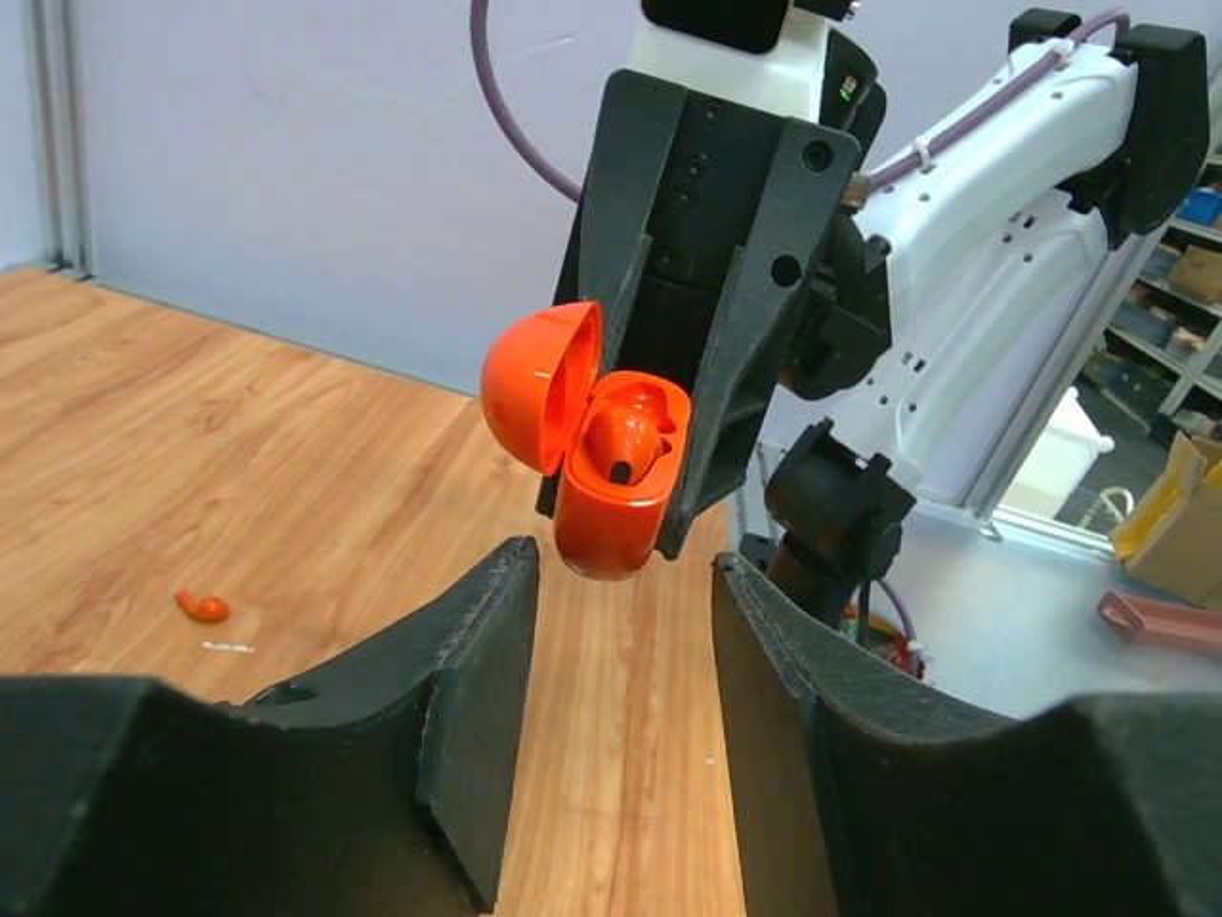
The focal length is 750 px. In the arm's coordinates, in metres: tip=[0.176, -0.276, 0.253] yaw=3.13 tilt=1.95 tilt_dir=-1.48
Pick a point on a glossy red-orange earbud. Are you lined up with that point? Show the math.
Glossy red-orange earbud: at (632, 436)
Going straight down, the gripper lands at: (619, 558)
Error right in the picture ≈ -0.005 m
Error up in the picture ≈ -0.006 m, ignoring height (the point only appears above the landing spot because of the viewpoint)
Picture right, in the arm's axes = (cos(yaw), sin(yaw)) = (cos(3.13), sin(3.13)) = (-1.000, 0.012)
Picture up, in the arm's axes = (-sin(yaw), cos(yaw)) = (-0.012, -1.000)
Move = error right × picture right + error up × picture up = -0.005 × (-1.000, 0.012) + (-0.006) × (-0.012, -1.000) = (0.005, 0.006) m
Target = tip + move = (0.176, -0.276) + (0.005, 0.006) = (0.181, -0.270) m
Length of the move = √(0.005² + 0.006²) = 0.008 m
Lined up (within 0.02 m)? 0.008 < 0.02, so yes
